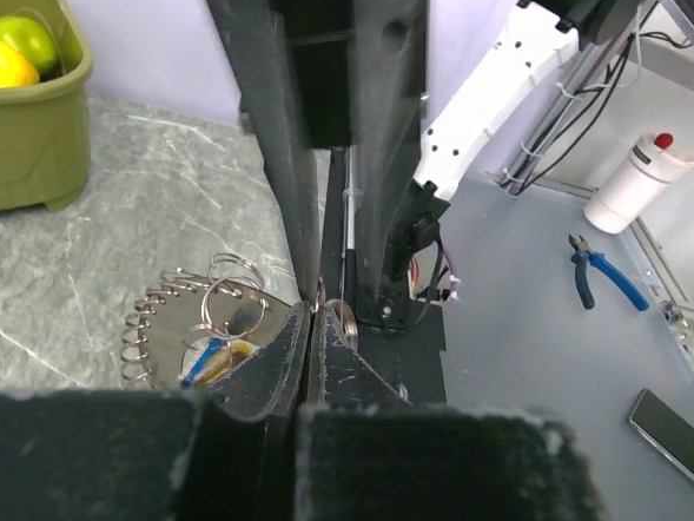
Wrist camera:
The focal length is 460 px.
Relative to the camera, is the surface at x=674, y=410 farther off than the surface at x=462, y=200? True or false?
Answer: False.
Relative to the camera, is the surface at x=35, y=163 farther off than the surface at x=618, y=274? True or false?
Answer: False.
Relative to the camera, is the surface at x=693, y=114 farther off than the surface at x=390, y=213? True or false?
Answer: True.
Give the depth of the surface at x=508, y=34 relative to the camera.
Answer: About 440 millimeters.
